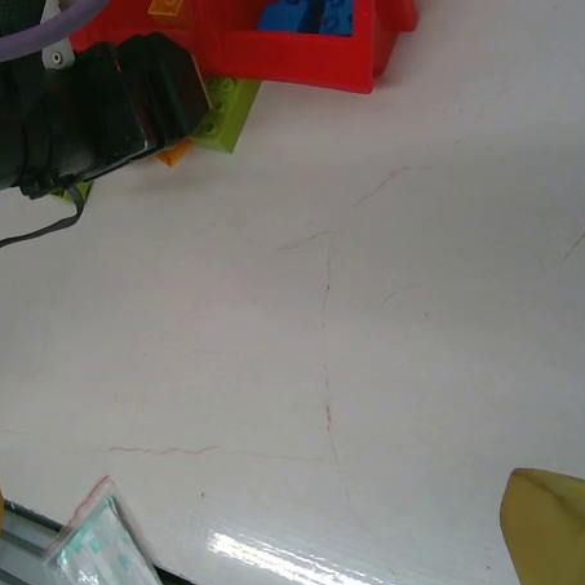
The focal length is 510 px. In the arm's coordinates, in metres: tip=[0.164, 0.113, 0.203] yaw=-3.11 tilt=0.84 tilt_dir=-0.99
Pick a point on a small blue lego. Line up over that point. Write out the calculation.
Small blue lego: at (337, 22)
Going straight down, the gripper lands at: (439, 449)
Gap right in the image ≈ -0.036 m
Gap up in the image ≈ 0.251 m
Image right, in the arm's axes = (cos(yaw), sin(yaw)) = (cos(-3.11), sin(-3.11)) = (-1.000, -0.032)
Image up, in the arm's axes = (-sin(yaw), cos(yaw)) = (0.032, -1.000)
Move = gap right × image right + gap up × image up = -0.036 × (-1.000, -0.032) + 0.251 × (0.032, -1.000) = (0.044, -0.250) m
New position = tip + move = (0.164, 0.113) + (0.044, -0.250) = (0.208, -0.137) m
Distance to move = √(0.044² + (-0.250)²) = 0.254 m
Lined up before the move (within 0.02 m)? 0.254 ≥ 0.02, so no
